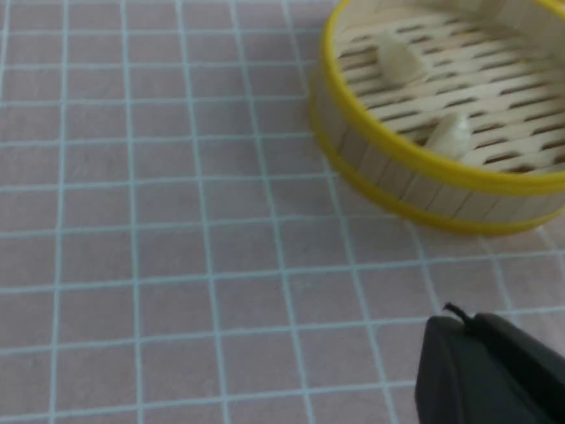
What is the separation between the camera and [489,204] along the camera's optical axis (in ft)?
1.324

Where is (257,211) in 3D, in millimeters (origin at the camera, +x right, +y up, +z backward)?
(-19, 0, -425)

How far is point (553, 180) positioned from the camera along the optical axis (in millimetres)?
386

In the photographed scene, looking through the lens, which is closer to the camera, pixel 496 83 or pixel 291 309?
pixel 291 309

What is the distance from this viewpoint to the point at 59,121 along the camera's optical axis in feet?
1.443

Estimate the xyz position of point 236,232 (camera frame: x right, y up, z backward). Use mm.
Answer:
(-33, -14, -413)

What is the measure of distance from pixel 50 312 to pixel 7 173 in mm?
116

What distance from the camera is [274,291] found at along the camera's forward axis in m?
0.393

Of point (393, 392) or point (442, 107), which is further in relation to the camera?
point (442, 107)

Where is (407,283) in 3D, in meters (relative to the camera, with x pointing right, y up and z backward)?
(0.086, -0.050, -0.414)

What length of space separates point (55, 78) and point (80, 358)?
23.7cm

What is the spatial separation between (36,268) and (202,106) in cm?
18.5

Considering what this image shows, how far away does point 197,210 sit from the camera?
418mm

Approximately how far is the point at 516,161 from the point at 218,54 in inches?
10.06

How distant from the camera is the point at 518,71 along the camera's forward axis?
1.603 feet

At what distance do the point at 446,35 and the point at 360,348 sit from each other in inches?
10.99

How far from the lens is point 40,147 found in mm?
424

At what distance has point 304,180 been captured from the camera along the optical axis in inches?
17.63

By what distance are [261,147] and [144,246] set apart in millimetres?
127

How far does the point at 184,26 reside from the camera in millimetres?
519

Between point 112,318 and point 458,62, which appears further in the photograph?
point 458,62
